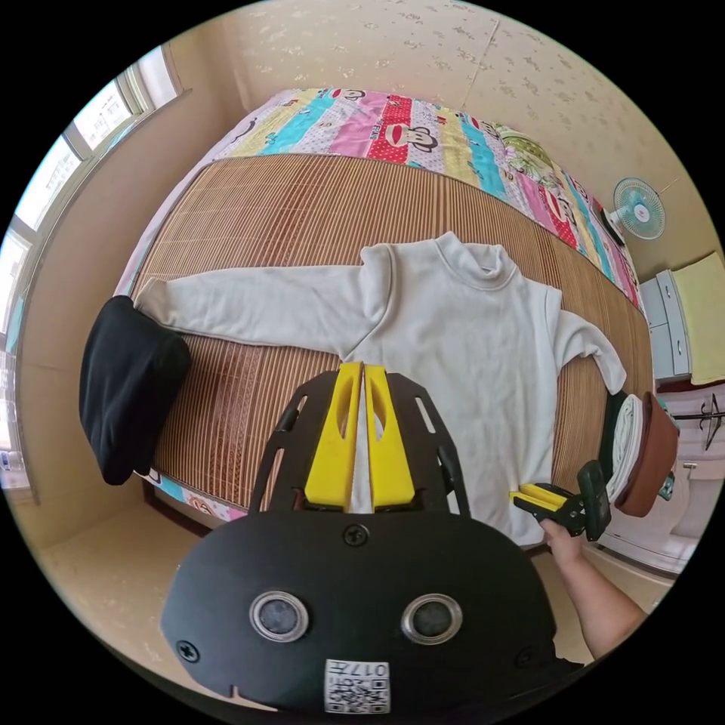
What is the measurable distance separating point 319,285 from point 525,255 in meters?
0.51

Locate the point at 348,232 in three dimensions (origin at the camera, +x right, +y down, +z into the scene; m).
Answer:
(-0.034, -0.260, 0.354)

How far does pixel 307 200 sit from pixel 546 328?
1.898ft

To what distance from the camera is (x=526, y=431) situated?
35.0 cm

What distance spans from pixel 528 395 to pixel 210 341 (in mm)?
616

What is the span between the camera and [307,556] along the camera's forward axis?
0.133ft

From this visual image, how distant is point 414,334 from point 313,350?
0.16m

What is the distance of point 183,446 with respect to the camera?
0.29m

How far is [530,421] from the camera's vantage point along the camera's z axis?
0.35 m

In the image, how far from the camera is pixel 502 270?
0.35 meters

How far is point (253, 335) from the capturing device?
31.5cm

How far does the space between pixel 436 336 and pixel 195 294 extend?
444mm

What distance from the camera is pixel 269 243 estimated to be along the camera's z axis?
0.34m

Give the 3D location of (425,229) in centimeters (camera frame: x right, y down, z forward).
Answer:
(12.0, -28.6, 36.9)

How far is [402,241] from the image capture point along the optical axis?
14.22 inches

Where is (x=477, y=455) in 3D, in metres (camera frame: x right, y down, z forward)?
(0.197, 0.150, 0.330)

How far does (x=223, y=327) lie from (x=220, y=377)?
0.09 m

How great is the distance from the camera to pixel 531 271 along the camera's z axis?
400 millimetres
